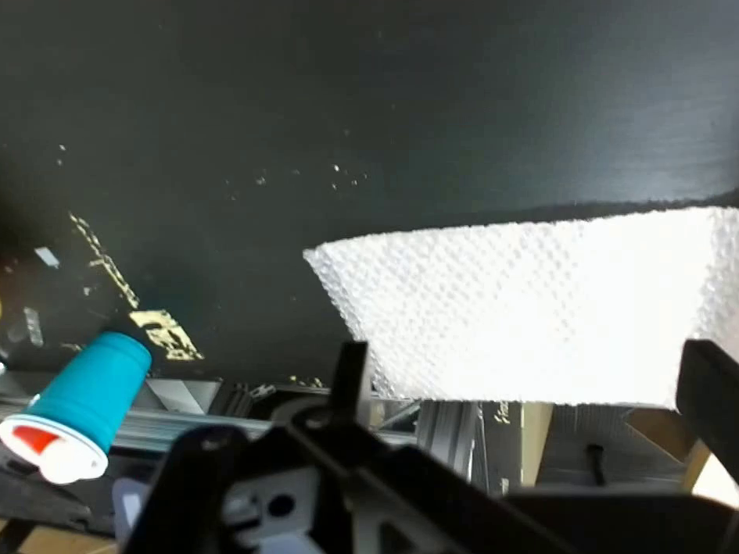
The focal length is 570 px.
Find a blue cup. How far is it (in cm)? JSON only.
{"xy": [87, 398], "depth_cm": 53.9}
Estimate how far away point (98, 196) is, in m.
0.477
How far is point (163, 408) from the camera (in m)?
0.699
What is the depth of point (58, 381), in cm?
55.2
